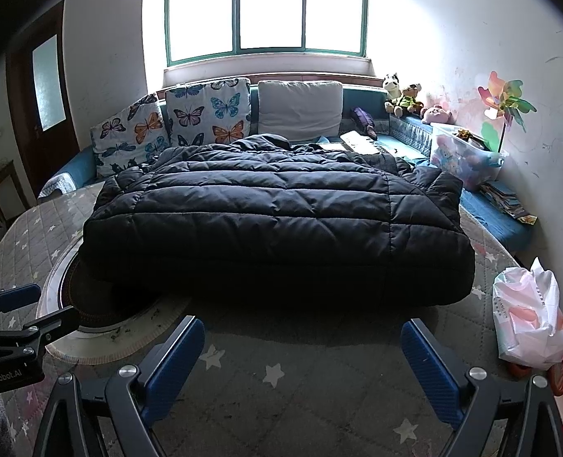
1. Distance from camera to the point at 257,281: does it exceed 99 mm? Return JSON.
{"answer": true}
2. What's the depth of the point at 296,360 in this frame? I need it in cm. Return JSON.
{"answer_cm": 21.2}
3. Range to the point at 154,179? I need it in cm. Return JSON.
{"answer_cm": 31.0}
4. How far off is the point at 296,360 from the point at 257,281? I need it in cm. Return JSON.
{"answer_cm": 8.3}
